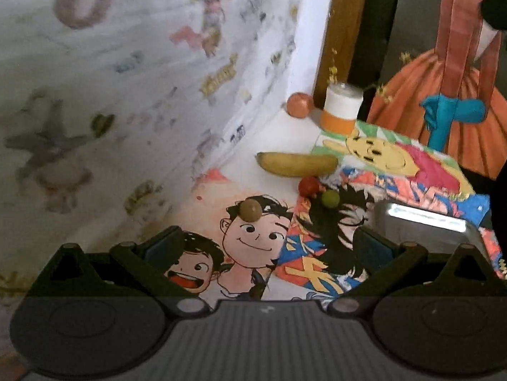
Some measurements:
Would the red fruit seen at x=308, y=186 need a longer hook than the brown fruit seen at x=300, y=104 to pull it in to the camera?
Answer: no
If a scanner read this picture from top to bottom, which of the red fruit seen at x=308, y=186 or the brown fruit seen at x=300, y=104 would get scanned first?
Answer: the brown fruit
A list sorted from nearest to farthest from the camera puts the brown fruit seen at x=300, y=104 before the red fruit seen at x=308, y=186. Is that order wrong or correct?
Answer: wrong
